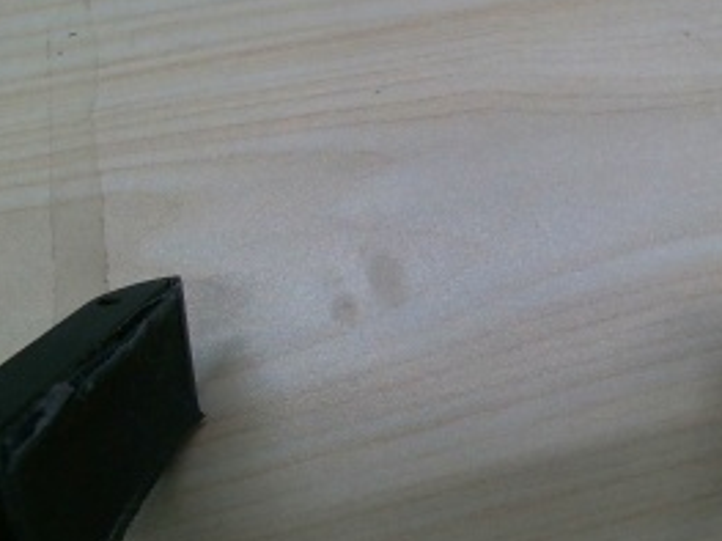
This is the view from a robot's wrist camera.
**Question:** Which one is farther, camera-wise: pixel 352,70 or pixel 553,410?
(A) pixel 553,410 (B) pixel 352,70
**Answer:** (B)

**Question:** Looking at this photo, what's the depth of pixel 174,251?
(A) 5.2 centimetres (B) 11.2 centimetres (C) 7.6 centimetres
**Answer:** (B)

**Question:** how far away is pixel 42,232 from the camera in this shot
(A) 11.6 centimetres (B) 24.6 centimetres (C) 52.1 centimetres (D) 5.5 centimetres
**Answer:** (A)

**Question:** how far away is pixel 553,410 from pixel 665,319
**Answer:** 2.5 centimetres

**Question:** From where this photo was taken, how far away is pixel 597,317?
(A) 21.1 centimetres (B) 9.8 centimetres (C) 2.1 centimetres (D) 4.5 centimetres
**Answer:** (B)

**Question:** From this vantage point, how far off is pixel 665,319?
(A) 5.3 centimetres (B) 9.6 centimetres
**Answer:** (B)

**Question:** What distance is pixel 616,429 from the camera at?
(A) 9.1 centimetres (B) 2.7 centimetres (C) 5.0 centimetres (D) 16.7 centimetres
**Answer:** (A)

